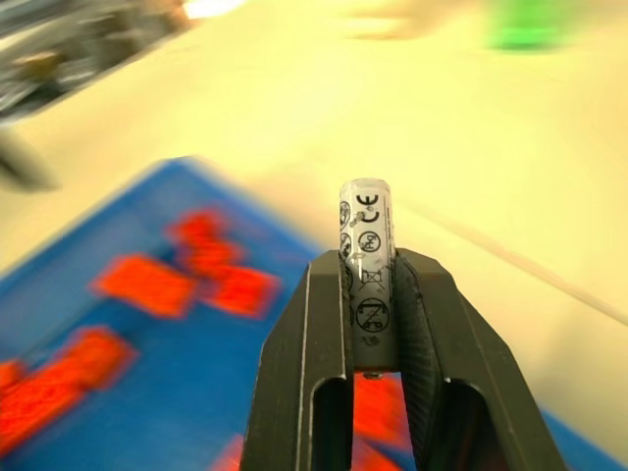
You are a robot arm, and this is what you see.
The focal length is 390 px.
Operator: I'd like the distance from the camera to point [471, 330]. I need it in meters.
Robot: 0.06 meters from the camera.
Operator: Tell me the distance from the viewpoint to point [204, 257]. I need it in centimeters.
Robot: I'd say 27 centimeters.
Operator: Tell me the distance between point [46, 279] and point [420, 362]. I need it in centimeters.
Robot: Best guess: 27 centimeters.
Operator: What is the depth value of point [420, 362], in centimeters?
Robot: Its depth is about 7 centimeters.
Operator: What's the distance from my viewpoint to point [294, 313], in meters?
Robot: Depth: 0.07 meters.
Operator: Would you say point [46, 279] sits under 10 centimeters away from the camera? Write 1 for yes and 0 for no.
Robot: 0
